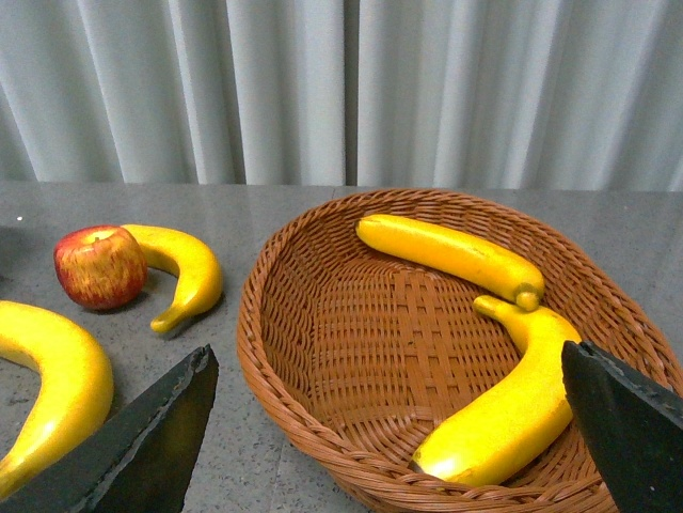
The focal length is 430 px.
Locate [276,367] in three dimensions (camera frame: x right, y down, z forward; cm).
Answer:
(-4.1, 6.7, 27.0)

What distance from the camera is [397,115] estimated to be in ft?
2.054

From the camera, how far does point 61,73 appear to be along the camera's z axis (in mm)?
589

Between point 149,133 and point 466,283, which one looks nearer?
point 466,283

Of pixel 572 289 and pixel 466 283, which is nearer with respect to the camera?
pixel 572 289

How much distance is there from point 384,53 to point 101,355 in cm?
48.9

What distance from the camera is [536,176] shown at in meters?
0.667

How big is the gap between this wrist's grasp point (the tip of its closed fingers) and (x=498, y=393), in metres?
0.176

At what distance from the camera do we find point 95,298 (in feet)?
1.169

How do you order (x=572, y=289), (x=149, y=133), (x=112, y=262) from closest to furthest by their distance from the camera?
(x=572, y=289)
(x=112, y=262)
(x=149, y=133)

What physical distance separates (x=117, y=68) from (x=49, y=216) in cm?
21.7

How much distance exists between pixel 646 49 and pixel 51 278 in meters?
0.752

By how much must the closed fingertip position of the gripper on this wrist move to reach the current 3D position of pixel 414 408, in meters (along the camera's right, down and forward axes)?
(0.039, 0.073, 0.174)

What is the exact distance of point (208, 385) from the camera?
9.8 centimetres

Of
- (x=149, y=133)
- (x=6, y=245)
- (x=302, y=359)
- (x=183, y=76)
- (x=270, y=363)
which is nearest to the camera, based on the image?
(x=270, y=363)

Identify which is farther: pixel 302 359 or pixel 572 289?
pixel 572 289

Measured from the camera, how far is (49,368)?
26.8 cm

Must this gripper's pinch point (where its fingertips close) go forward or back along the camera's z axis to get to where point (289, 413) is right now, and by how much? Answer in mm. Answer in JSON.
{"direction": "forward", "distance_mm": 105}

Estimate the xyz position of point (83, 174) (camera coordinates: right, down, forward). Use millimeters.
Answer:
(-407, -137, 664)

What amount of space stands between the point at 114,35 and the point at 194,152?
173 mm

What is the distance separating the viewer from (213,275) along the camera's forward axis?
0.378 m

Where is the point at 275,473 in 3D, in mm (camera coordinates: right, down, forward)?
(-38, 123, 244)

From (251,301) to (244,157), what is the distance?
413 mm

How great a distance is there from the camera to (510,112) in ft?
2.011

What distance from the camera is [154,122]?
2.047ft

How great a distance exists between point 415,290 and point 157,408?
325 millimetres

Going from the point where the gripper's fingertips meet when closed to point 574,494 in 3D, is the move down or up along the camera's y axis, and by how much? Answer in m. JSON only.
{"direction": "down", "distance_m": 0.072}
